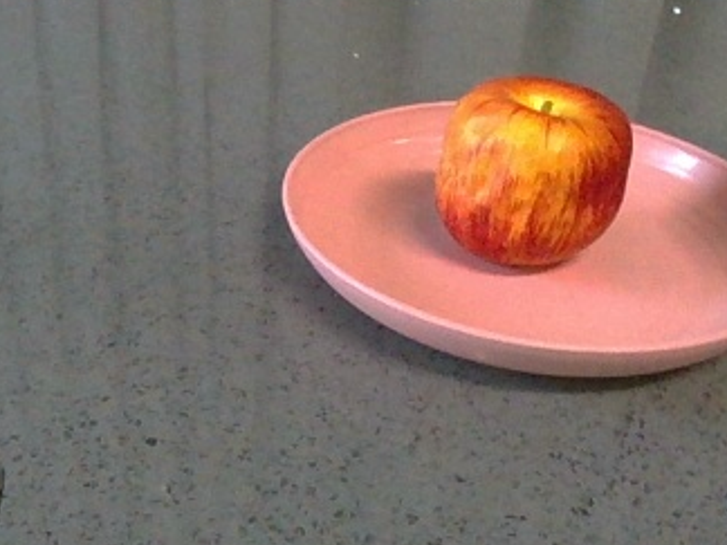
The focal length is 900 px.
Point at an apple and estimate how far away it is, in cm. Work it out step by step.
Location: (530, 178)
Edge pixels: (513, 265), (550, 80)
Apparent size = √((550 − 513)² + (265 − 80)²) = 189 px
True size ≈ 7.1 cm
Distance = focal length × true size ÷ apparent size = 900 × 7.1 ÷ 189 = 33.8 cm
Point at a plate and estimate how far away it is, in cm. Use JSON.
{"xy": [701, 261], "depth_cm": 34.5}
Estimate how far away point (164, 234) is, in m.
0.376
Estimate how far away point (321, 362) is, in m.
0.299
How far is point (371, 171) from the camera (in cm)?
40.0
